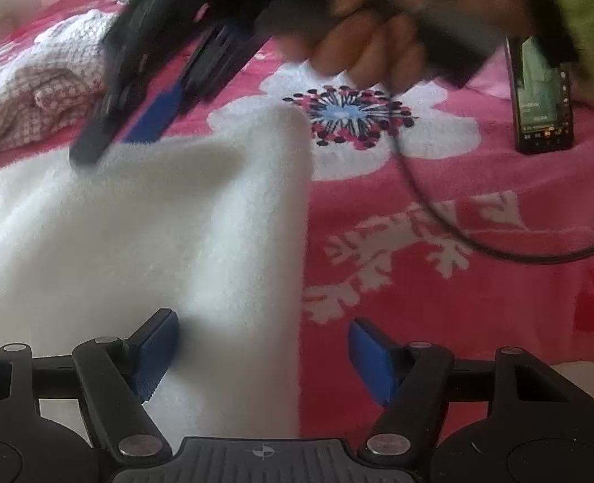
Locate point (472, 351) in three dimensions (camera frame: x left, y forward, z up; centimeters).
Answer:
(-9.8, 21.3, -6.1)

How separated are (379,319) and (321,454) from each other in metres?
0.174

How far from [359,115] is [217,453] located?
36.9cm

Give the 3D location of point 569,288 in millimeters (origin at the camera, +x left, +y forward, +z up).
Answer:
(-187, 243, -33)

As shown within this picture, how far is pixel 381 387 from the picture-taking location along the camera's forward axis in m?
0.110

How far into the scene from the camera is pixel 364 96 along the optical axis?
1.367 ft

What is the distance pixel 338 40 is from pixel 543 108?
26.8 cm

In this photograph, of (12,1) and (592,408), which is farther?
(12,1)

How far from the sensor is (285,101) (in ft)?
1.382

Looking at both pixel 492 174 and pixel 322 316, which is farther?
pixel 492 174

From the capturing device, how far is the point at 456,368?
3.65 inches

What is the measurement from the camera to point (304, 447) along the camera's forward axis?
65mm

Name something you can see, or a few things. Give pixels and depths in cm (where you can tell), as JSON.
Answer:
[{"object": "cream fleece garment", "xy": [129, 249]}, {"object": "pink floral bedspread", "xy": [515, 283], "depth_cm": 24.5}]

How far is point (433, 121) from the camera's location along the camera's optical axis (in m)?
0.374

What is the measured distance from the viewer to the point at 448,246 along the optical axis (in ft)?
0.877

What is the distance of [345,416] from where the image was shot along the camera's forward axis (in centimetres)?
19.2

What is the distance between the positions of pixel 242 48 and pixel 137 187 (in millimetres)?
96

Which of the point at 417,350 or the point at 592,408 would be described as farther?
the point at 417,350
